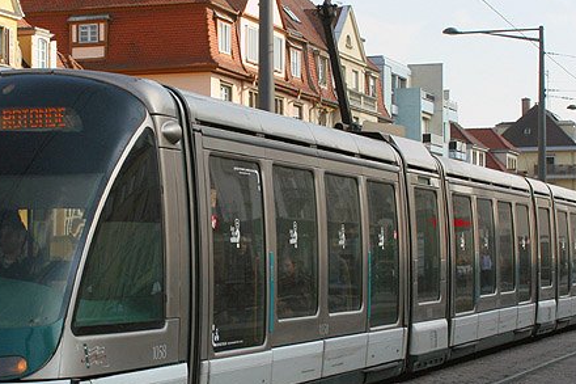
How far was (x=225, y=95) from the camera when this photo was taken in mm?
64585

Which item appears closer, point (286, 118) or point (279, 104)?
point (286, 118)

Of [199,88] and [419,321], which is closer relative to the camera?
[419,321]

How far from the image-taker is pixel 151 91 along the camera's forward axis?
37.4 feet

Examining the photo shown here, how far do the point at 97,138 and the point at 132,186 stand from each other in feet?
1.44

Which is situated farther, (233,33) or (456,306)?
(233,33)

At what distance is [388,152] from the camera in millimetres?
18062

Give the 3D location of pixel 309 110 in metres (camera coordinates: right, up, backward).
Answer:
(1.05, 3.96, -72.72)

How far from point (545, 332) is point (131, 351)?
1903 centimetres

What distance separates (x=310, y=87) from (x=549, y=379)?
54.2m

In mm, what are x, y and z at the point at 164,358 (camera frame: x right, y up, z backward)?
(-931, -1252, -11136)

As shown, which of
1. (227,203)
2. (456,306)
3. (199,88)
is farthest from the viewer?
(199,88)

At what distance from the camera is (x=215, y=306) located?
39.6 ft

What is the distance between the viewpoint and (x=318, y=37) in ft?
253

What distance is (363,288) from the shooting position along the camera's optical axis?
1627 cm

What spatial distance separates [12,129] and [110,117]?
73 cm

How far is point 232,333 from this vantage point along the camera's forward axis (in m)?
12.5

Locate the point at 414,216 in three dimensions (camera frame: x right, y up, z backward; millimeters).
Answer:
(1597, -316, -18914)

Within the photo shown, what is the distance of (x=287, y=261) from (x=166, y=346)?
2829 millimetres

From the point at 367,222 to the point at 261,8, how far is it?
4.71 meters

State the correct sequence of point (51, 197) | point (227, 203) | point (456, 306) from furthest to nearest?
point (456, 306)
point (227, 203)
point (51, 197)

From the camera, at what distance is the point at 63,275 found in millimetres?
10092

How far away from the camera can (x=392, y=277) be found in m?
17.6
